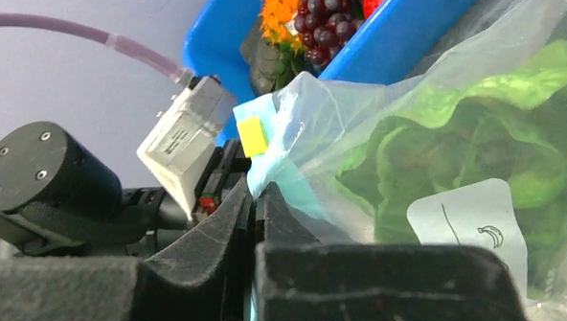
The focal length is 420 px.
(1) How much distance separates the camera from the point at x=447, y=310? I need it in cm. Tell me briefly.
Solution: About 3.1cm from the camera.
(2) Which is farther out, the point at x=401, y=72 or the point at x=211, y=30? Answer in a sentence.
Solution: The point at x=211, y=30 is more distant.
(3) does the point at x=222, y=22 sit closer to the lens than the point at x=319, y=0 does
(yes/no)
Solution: no
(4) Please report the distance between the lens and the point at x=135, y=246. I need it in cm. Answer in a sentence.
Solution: It's about 26.8cm away.
